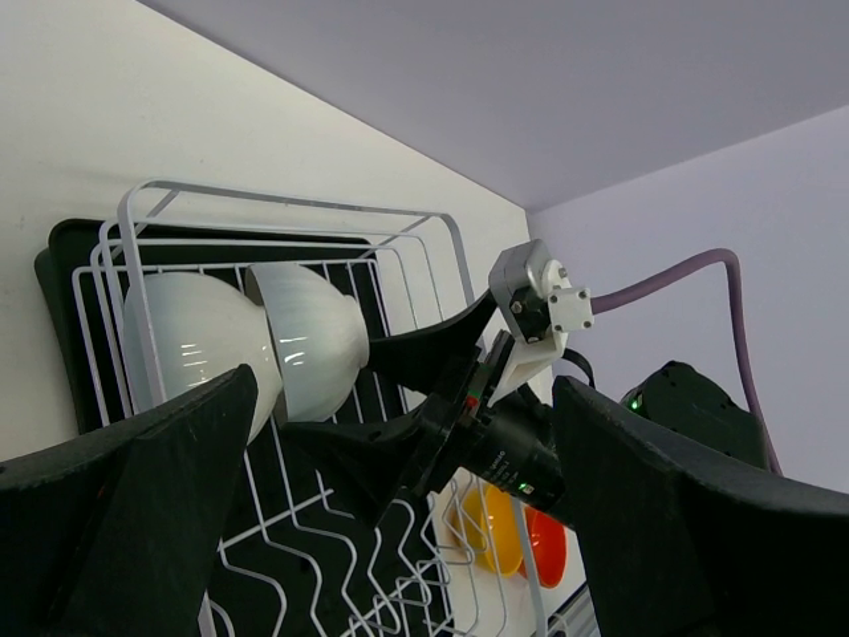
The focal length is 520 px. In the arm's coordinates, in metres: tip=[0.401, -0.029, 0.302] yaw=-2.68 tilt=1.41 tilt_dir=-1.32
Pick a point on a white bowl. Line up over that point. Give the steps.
White bowl: pixel (320, 335)
Spot straight below the gripper: (40, 466)
Error right in the picture ≈ 0.085 m
Error up in the picture ≈ 0.078 m
Picture right, in the arm's axes = (cos(yaw), sin(yaw)) = (cos(-2.68), sin(-2.68)) = (-0.895, -0.445)
Picture up, in the arm's axes = (-sin(yaw), cos(yaw)) = (0.445, -0.895)
Move = error right × picture right + error up × picture up = 0.085 × (-0.895, -0.445) + 0.078 × (0.445, -0.895) = (-0.041, -0.108) m
Target = tip + move = (0.401, -0.029) + (-0.041, -0.108) = (0.360, -0.137) m
Length of the move = √((-0.041)² + (-0.108)²) = 0.116 m
Lined up already (within 0.02 m)? 0.116 ≥ 0.02, so no
